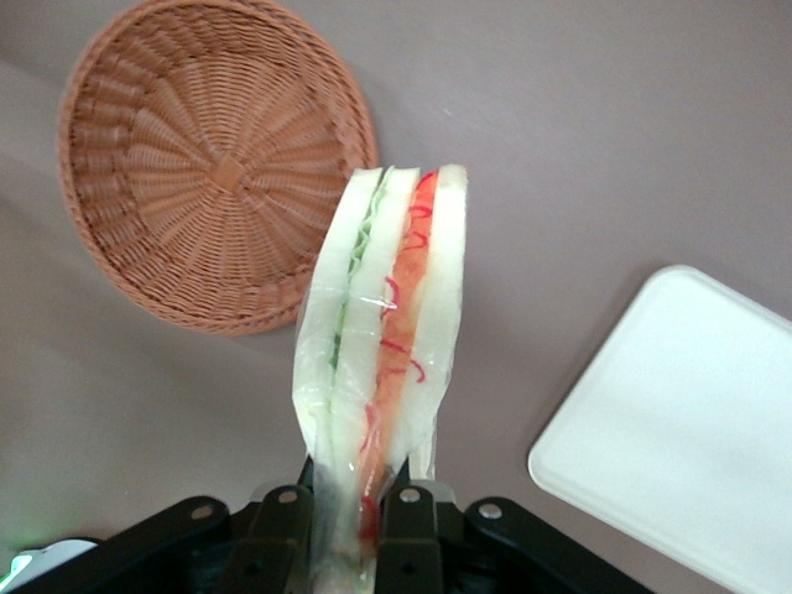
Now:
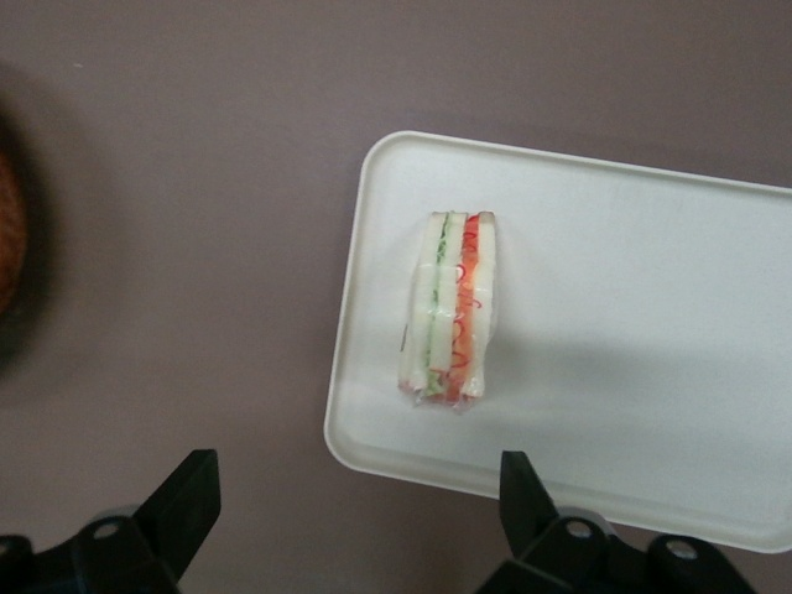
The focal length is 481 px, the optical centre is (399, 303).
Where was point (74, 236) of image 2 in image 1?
hidden
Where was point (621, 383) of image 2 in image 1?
[753, 486]
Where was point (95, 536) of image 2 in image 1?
on the gripper
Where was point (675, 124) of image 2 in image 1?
out of view
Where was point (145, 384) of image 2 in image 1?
hidden
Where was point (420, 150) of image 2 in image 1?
[692, 281]
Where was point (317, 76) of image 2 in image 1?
[640, 196]
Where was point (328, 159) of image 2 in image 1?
[619, 260]
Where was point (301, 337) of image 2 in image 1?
[537, 379]
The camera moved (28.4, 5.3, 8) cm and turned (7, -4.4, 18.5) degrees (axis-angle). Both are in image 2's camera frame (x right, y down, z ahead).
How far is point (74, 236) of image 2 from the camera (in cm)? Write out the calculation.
Match in image 1: hidden, so can't triangulate
Depth by eye: about 39.5 cm
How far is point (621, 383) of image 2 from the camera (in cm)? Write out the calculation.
Match in image 1: (753, 486)
Lens distortion: small
Without the rotation = (753, 486) rotated by (-7, 4.4, -18.5) degrees = (886, 426)
Parallax in x = 886 - 621 = 265 px
Pixels from centre = 886 - 399 = 487 px
Depth = (focal length * move right - pixels from centre * move ahead) / parallax = (481 * 28.4 - 487 * 8) / 265 = (13660.4 - 3896) / 265 = 9764.4 / 265 = 36.8 cm
